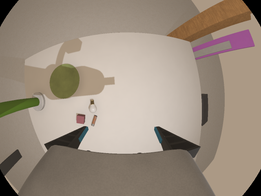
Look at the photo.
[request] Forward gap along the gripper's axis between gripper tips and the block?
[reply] Approx. 21.1 cm.
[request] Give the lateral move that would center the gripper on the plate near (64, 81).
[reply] 27.4 cm left.
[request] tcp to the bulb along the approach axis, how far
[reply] Approx. 23.9 cm.
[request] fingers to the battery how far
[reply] Approx. 30.7 cm.
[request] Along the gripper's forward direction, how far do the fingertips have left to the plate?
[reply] Approx. 25.3 cm.
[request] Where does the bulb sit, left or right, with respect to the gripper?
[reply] Left.
